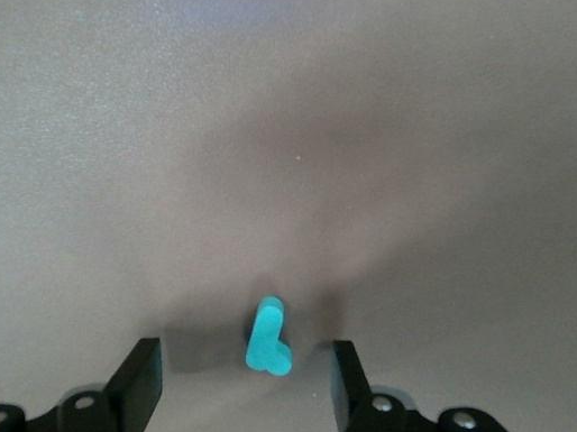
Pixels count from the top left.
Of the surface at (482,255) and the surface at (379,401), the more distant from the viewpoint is the surface at (482,255).
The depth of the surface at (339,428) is 139 mm.
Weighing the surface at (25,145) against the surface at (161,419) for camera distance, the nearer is the surface at (25,145).
